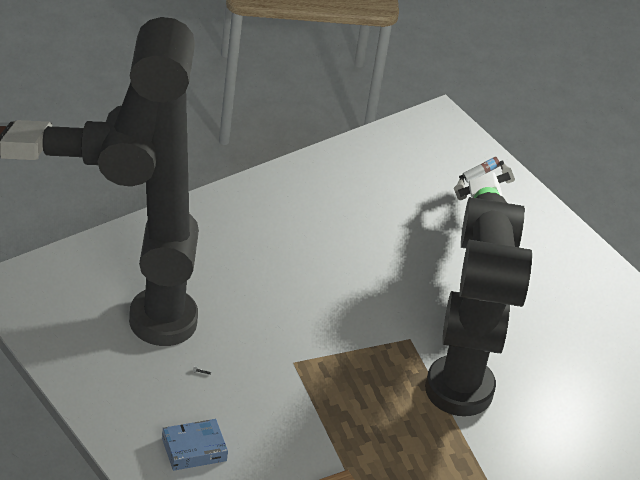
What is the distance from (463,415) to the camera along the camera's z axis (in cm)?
316.8

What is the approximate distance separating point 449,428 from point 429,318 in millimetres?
257

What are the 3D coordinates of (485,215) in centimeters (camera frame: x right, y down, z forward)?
(28.2, -4.2, 320.7)

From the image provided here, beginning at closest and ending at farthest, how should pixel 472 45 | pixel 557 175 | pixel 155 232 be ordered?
pixel 155 232 < pixel 557 175 < pixel 472 45

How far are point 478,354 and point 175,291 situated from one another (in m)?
0.518

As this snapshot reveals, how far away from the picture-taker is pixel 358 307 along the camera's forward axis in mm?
3336

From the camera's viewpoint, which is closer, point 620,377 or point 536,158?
point 620,377

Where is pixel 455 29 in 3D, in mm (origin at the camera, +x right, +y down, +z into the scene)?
(398, -619, 5525)

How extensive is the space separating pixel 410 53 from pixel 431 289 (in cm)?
212.1

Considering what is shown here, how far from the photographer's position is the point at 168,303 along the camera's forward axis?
3.172 meters

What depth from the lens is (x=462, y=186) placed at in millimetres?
3436

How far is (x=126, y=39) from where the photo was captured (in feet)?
17.424

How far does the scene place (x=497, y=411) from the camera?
319.2 cm

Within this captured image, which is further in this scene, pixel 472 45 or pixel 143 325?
pixel 472 45

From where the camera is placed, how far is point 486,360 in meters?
3.135

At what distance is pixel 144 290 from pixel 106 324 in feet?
0.290

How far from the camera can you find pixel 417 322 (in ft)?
10.910
